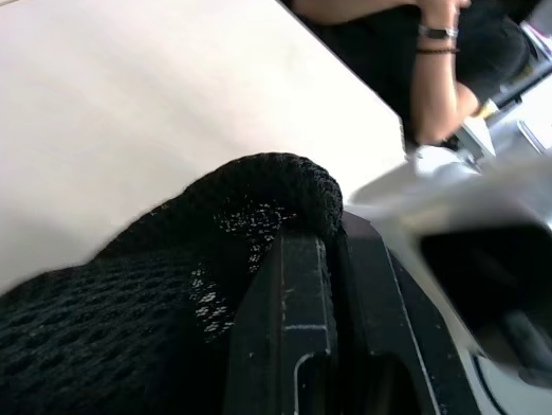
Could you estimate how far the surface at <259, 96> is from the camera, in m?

I'd say 0.393 m.

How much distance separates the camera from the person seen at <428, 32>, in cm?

I'd say 74.3 cm.

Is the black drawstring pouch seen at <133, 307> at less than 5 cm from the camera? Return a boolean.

false

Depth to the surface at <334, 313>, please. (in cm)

6.9 cm, roughly.

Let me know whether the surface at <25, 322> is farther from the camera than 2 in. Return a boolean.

true

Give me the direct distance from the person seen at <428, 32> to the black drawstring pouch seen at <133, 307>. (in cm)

Around 79.8 cm, point to point.

